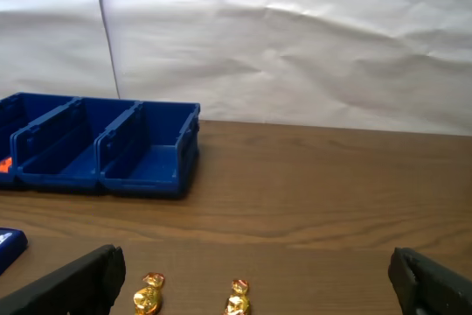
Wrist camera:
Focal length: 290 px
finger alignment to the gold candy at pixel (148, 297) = Left 97 mm and down 144 mm.
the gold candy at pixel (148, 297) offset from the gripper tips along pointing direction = 83 mm.
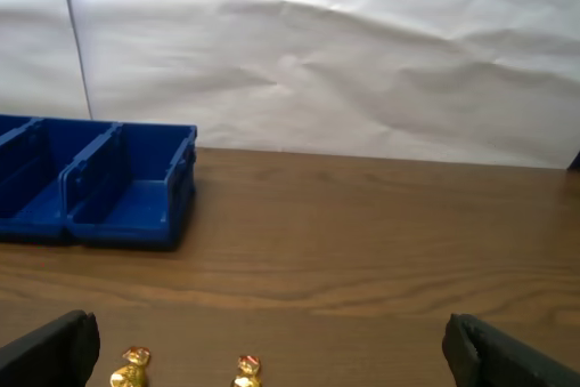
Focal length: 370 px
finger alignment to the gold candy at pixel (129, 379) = Left 97 mm and down 144 mm.
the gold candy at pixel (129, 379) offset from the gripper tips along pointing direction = 83 mm.
